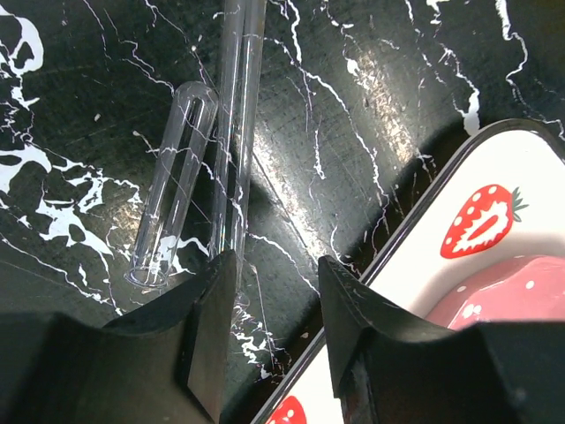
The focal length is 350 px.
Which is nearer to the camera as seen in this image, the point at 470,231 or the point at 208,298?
the point at 208,298

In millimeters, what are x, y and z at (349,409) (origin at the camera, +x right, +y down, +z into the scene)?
(18, 52, 91)

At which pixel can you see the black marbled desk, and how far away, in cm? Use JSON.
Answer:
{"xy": [371, 106], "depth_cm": 18.8}

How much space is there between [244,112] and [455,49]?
0.124m

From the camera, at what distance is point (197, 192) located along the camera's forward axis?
0.584 feet

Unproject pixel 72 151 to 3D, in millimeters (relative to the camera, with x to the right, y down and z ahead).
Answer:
(-98, -30, 158)

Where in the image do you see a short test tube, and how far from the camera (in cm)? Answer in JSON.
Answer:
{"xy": [172, 190], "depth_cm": 17.5}

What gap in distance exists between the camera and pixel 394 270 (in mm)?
215

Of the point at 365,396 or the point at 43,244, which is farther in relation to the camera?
the point at 43,244

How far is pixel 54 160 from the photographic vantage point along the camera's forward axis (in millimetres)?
157

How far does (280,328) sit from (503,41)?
0.704 feet

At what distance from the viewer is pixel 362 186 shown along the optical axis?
20.1 cm

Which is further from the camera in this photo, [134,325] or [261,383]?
[261,383]

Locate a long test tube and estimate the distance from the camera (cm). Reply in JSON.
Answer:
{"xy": [237, 132], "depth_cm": 17.3}

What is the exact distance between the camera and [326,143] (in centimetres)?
18.8

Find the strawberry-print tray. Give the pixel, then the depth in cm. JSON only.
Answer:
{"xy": [459, 230], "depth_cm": 22.2}

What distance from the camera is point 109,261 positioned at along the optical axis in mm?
177

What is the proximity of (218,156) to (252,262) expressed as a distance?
2.49 inches

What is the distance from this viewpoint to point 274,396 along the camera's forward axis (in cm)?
21.3

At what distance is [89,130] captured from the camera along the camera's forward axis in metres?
0.157

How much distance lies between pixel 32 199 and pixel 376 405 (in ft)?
0.560
